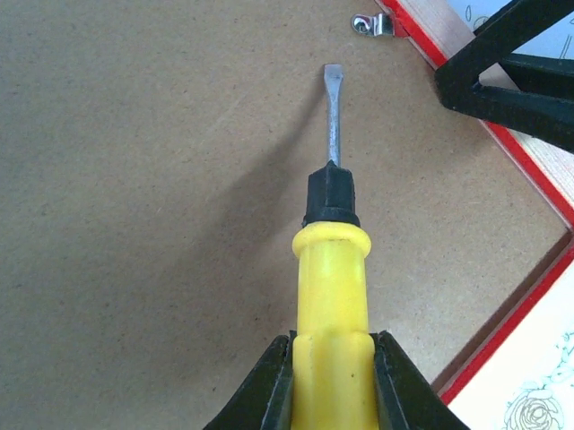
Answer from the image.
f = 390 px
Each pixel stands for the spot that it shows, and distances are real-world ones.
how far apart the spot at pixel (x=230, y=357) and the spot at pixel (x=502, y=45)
It comes to 126 millimetres.
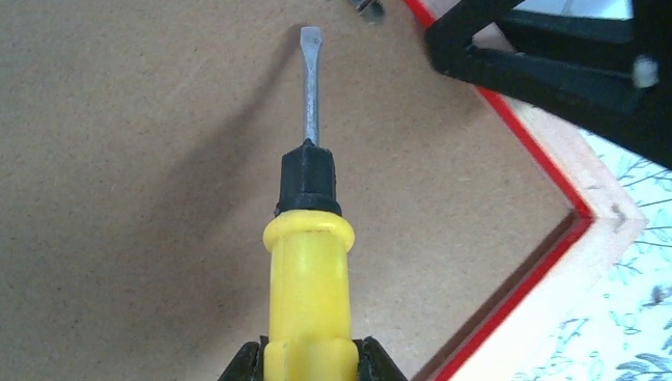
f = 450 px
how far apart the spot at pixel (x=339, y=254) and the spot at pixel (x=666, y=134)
It comes to 75 millimetres.
